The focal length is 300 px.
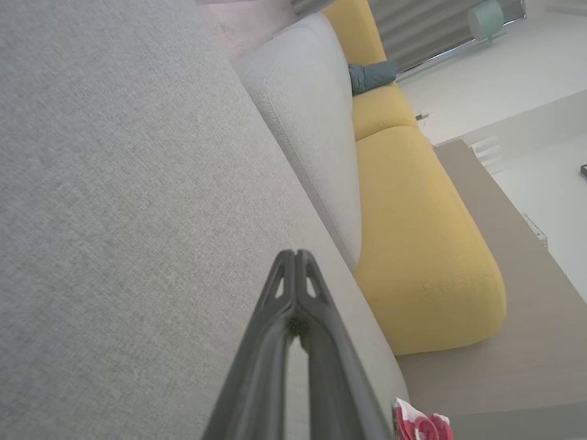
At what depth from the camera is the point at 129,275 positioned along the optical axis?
0.521ft

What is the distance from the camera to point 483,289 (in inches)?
28.97

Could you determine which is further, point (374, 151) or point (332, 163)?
point (374, 151)

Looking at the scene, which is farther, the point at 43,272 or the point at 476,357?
the point at 476,357

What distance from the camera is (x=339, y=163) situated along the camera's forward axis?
801mm

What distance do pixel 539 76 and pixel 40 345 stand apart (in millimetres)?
2720

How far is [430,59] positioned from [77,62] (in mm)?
3961

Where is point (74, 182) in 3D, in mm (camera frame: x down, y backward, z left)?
(-19, -149, 110)

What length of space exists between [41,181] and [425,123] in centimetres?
242.6

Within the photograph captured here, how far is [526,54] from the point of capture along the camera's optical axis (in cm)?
232.9

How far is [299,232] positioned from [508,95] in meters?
2.26

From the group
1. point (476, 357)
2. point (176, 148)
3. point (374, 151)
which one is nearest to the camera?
point (176, 148)

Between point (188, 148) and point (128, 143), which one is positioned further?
point (188, 148)

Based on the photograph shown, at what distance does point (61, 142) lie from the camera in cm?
14.9

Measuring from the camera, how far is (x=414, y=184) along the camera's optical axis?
3.651ft

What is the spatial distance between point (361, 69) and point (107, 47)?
97.89 inches

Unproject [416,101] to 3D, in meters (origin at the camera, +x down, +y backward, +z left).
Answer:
(-1.014, -2.582, -1.049)

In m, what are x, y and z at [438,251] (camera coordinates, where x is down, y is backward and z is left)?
(0.087, -0.812, -0.398)

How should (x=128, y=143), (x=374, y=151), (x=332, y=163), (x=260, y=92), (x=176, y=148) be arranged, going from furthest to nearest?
1. (x=374, y=151)
2. (x=332, y=163)
3. (x=260, y=92)
4. (x=176, y=148)
5. (x=128, y=143)

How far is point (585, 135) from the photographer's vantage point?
1.72 metres

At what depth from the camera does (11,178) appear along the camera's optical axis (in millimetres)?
126

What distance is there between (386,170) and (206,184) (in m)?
1.16

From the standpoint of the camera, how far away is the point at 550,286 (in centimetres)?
89.9
